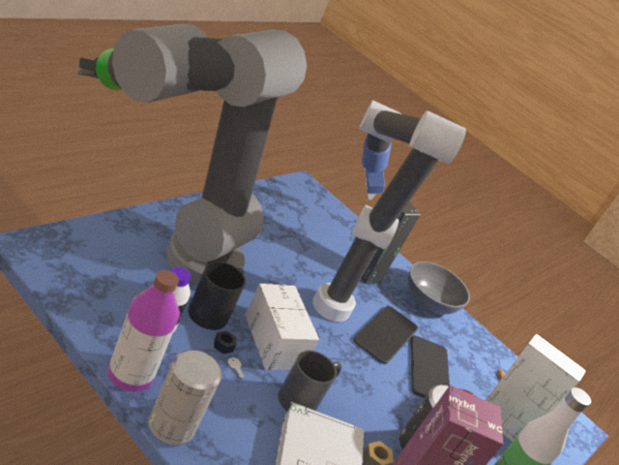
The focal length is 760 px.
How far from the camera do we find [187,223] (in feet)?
4.15

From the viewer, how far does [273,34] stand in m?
1.15

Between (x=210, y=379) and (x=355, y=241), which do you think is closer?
(x=210, y=379)

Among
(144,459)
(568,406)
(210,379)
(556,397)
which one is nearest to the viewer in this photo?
(210,379)

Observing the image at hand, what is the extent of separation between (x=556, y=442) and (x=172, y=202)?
2.641ft

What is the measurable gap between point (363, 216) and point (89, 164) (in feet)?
5.33

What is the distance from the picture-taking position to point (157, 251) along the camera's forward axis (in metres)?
1.33

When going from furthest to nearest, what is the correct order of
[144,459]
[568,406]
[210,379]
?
1. [144,459]
2. [568,406]
3. [210,379]

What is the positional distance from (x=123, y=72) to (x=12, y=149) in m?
1.58

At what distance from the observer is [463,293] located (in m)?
1.54

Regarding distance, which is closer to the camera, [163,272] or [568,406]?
[163,272]

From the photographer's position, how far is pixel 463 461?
0.99 metres

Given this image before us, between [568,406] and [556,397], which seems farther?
[556,397]

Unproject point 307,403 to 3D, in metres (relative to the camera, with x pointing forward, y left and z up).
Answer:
(1.134, 0.004, -0.255)

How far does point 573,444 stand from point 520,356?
24.4cm

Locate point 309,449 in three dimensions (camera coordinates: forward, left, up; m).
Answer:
(1.070, 0.001, -0.304)

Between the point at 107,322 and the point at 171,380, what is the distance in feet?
0.76

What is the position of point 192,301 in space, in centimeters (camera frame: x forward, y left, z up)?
(122.2, 18.7, -11.1)

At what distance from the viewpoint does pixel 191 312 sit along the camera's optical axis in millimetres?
1225

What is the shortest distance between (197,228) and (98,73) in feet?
0.99

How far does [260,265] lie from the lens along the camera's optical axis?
1.41 m

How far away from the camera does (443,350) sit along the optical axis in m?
1.41

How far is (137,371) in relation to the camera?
1040 mm
